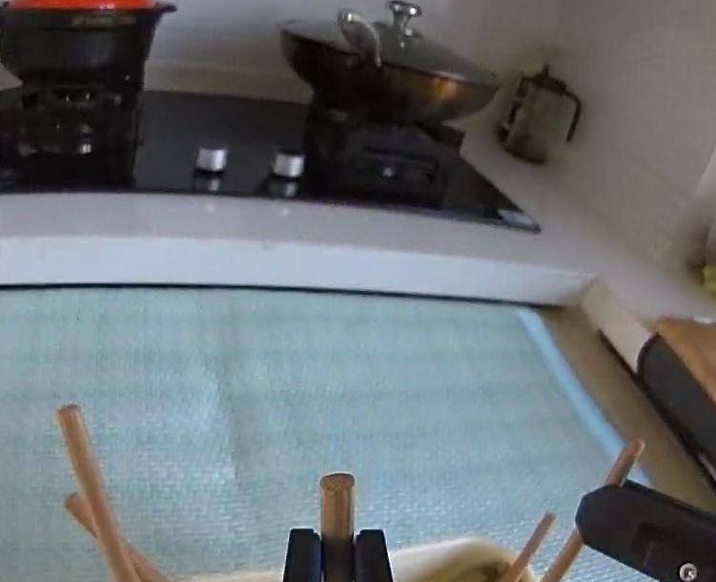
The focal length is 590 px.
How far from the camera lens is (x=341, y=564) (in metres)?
0.112

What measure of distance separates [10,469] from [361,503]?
0.793ft

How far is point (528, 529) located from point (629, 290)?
400 millimetres

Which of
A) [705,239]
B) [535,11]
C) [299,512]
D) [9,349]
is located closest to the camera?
[299,512]

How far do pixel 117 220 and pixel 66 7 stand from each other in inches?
11.34

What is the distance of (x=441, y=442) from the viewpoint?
0.457m

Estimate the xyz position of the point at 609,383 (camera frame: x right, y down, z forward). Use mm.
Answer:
(279, 92, 604)

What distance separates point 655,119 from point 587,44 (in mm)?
241

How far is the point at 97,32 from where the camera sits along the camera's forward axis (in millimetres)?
597

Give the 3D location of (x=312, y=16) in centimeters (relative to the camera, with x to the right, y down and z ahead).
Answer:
(-7.5, -49.6, 97.6)

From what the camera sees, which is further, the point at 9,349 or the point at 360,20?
the point at 360,20

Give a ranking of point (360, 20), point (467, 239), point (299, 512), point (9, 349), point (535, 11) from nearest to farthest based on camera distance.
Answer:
point (299, 512), point (9, 349), point (360, 20), point (467, 239), point (535, 11)

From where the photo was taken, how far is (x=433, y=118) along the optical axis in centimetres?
75.7

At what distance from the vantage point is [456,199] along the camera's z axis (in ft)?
2.472

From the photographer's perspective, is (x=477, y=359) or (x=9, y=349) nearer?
(x=9, y=349)

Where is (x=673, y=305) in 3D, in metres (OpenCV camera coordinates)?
(0.413, 0.004, 0.696)

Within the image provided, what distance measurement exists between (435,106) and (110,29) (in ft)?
1.344

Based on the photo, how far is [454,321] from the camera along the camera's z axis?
0.613 meters

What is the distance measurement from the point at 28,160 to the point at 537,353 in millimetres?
602

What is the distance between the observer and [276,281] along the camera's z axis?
56.7cm

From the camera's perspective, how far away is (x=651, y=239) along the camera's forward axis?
0.861m

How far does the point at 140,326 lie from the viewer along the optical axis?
47.7cm

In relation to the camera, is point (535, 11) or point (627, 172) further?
point (535, 11)
